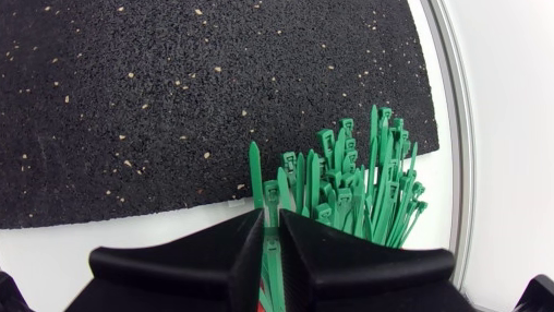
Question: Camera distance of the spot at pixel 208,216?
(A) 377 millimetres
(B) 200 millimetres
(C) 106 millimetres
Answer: (B)

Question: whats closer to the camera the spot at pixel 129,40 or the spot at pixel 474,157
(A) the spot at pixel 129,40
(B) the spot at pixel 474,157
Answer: (A)

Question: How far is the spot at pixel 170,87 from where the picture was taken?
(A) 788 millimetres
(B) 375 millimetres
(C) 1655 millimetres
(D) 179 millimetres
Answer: (D)

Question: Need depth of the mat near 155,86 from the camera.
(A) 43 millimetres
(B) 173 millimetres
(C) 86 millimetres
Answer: (B)

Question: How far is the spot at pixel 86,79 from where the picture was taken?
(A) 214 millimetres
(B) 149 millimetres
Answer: (B)

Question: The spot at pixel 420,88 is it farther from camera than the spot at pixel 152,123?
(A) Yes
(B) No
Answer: (A)

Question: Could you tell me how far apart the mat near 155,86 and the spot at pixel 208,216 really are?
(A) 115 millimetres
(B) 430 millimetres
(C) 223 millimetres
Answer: (A)

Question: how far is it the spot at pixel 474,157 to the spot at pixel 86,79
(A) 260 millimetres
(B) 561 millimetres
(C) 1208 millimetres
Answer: (B)

